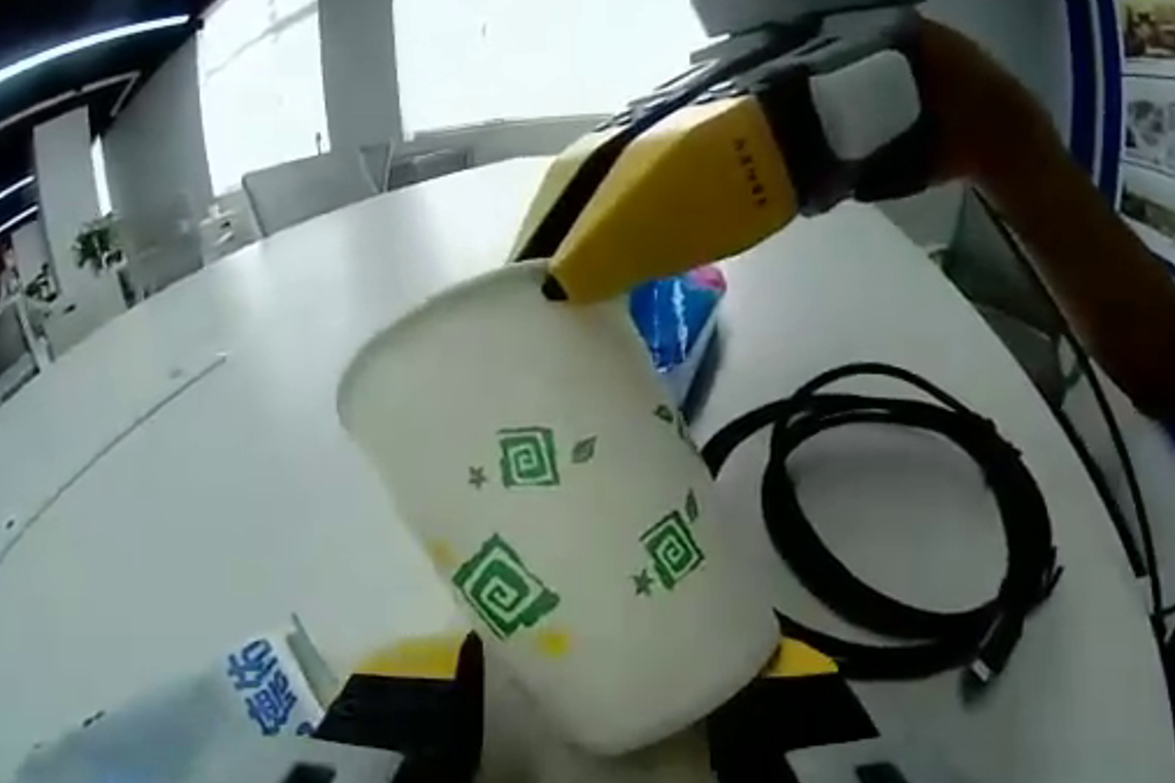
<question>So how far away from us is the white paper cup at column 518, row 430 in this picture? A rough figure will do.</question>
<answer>Looks like 8 cm.</answer>
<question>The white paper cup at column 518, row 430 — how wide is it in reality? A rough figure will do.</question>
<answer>Just about 5 cm.</answer>
